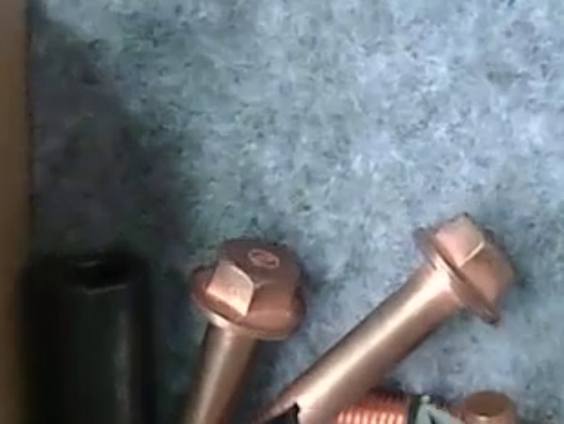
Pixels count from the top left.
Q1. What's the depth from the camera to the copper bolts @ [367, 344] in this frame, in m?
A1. The copper bolts @ [367, 344] sits about 0.134 m away.

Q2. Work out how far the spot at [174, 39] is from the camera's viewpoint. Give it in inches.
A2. The camera is 5.4 in from the spot at [174, 39].

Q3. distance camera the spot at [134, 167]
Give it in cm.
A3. I'd say 14.4 cm.

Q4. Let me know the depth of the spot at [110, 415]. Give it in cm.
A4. That's 14.3 cm.

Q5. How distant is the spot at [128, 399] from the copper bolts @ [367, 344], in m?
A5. approx 0.043 m

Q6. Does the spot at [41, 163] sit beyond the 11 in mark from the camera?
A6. No

